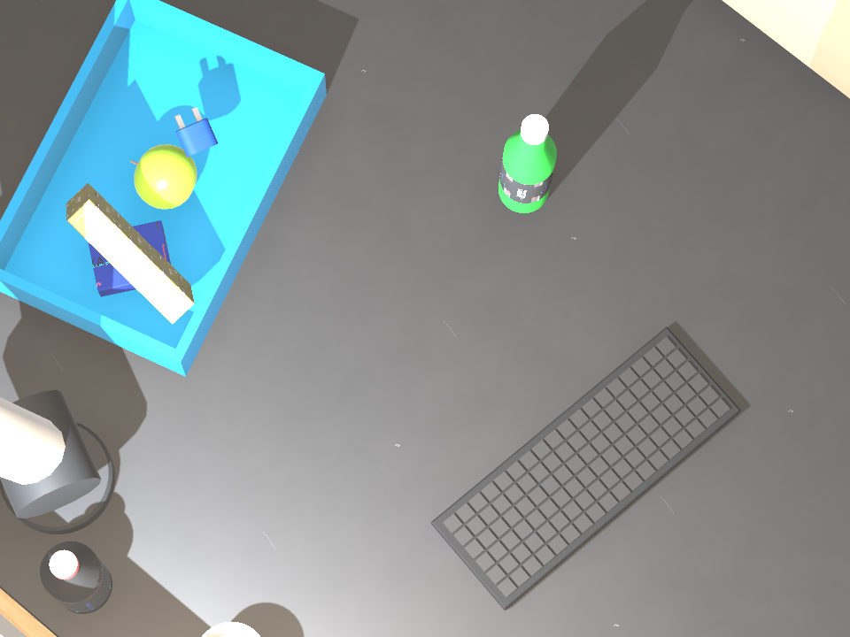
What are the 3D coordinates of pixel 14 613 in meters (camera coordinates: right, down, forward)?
(-0.608, 0.438, 3.560)

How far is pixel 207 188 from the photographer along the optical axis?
111.52 inches

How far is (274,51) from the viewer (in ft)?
9.18

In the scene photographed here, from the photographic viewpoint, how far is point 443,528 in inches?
107.42

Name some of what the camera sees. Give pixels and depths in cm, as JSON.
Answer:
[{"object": "plug", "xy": [196, 134], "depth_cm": 276.5}, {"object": "bottle", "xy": [76, 577], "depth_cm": 257.2}]

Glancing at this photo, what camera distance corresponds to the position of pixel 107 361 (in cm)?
278.4

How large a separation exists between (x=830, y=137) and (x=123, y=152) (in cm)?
84.1

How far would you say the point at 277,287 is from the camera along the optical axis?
9.213ft

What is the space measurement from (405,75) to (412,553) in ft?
1.89

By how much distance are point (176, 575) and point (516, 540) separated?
0.39 meters

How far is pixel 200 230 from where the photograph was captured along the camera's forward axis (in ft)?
9.25

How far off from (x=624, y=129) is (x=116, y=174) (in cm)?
60.5

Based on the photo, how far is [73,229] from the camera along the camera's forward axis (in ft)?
9.25

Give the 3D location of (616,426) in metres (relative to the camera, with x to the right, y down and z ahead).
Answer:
(0.220, 0.125, 2.756)

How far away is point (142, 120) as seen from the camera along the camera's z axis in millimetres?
2851
